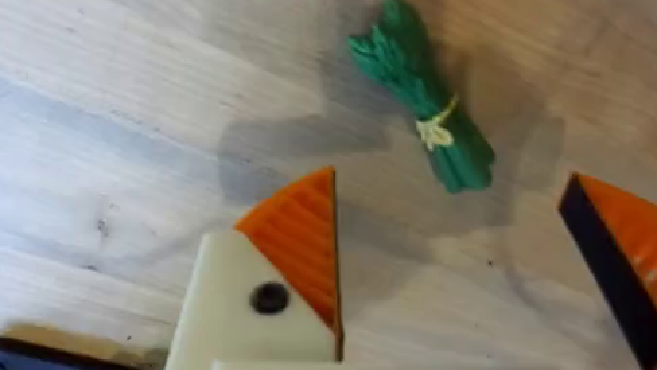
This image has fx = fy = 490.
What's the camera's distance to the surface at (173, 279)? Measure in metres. 0.278 m
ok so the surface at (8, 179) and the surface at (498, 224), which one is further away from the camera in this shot The surface at (498, 224)
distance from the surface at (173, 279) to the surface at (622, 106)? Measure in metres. 0.275 m
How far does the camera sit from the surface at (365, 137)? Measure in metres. 0.267 m
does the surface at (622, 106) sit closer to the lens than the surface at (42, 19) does No
